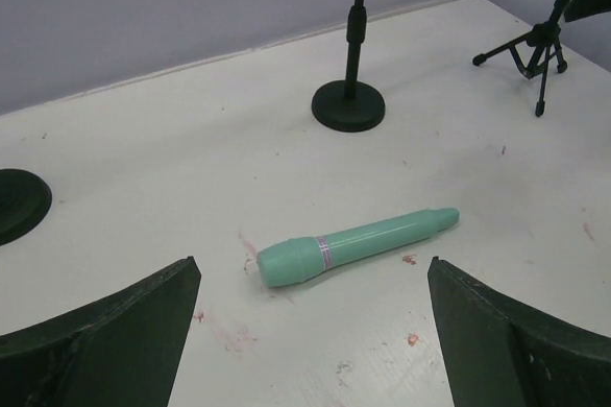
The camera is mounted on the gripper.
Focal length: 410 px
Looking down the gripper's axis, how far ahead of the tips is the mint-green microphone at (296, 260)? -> approximately 14.4 centimeters
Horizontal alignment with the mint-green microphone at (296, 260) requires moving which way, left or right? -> left
